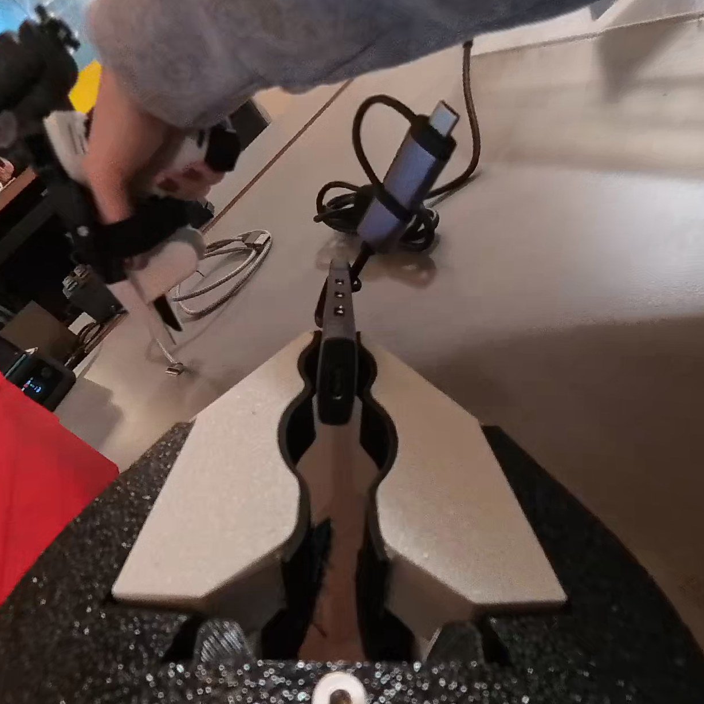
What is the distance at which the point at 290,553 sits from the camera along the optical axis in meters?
0.068

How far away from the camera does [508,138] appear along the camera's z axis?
31.0 centimetres

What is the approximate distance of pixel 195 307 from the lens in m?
0.426

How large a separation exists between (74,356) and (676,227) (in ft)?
1.800

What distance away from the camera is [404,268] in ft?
0.908

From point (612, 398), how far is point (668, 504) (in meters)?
0.039

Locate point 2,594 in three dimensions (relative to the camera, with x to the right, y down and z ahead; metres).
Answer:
(-0.109, 0.075, 0.134)

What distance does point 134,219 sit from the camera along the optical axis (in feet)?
0.914

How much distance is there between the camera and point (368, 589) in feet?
0.516

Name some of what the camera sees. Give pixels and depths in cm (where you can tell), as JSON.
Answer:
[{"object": "coiled black cable", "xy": [380, 219]}, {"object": "slim dark hub", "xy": [335, 309], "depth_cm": 13.2}]

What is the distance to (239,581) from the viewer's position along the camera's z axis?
0.207 ft

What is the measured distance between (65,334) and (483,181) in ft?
1.791

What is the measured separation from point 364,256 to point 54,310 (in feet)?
6.189

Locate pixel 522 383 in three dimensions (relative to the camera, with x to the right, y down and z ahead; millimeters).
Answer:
(65, 13, 181)

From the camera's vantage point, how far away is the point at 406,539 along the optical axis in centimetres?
7.0
